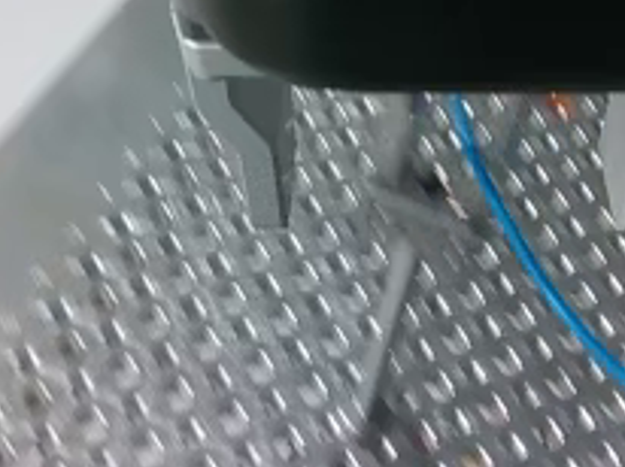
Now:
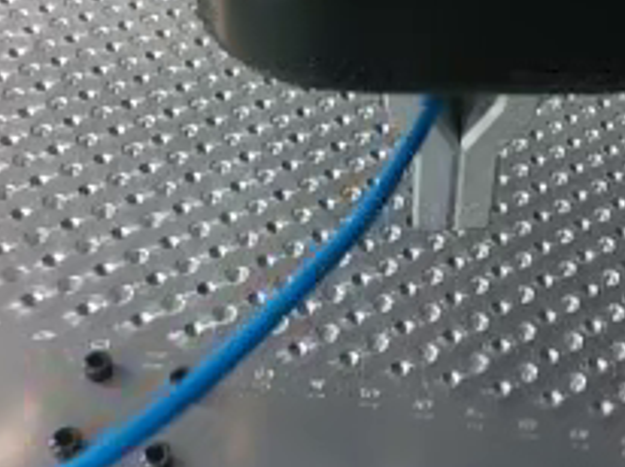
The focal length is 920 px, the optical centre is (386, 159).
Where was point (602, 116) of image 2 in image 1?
out of view
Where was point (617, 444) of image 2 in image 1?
out of view
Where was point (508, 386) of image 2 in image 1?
out of view
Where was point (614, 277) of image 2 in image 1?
out of view
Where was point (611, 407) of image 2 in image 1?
out of view
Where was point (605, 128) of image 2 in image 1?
out of view
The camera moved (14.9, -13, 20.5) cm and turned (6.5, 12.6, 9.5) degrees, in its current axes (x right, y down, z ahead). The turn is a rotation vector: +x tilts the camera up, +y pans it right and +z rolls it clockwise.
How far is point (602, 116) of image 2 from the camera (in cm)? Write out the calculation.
Same point in image 1: out of view, so can't triangulate
Depth by eye ~ 50.0 cm
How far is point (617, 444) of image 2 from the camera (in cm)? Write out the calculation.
Same point in image 1: out of view, so can't triangulate
Depth by eye ~ 34.6 cm
